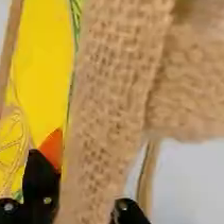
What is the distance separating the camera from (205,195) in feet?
2.725

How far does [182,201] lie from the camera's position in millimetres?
826

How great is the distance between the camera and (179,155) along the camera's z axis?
31.52 inches

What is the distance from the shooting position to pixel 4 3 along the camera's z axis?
662mm

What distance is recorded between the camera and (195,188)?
82.4 cm

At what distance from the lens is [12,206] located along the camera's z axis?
0.121 meters

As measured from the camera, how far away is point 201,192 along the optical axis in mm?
828

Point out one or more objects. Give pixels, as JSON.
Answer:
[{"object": "wide burlap handle", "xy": [124, 3]}]
